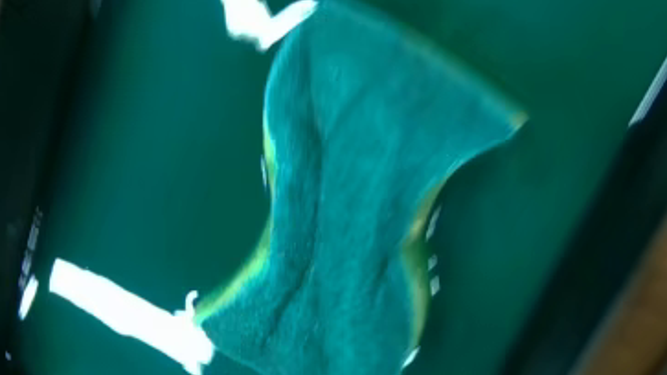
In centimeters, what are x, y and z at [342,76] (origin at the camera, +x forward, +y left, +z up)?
(16.5, -0.3, 3.0)

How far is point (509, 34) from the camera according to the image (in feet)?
0.608

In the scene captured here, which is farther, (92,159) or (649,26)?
(92,159)

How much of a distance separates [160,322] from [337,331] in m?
0.078

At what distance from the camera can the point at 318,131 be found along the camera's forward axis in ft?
0.559

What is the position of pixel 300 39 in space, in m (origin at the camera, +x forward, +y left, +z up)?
(0.165, 0.008, 0.039)

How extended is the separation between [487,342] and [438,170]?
0.077 m

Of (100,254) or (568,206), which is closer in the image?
(568,206)

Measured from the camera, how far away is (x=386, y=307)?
17.9cm

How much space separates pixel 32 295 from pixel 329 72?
0.146 metres

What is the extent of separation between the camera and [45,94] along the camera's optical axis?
19.9 centimetres

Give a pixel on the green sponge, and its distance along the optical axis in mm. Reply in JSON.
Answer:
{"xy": [353, 236], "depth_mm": 176}

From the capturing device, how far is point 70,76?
20.5 centimetres

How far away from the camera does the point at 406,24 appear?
7.48 inches

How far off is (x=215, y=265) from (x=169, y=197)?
0.094 ft

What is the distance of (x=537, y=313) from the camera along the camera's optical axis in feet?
0.659

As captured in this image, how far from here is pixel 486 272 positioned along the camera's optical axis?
7.97 inches
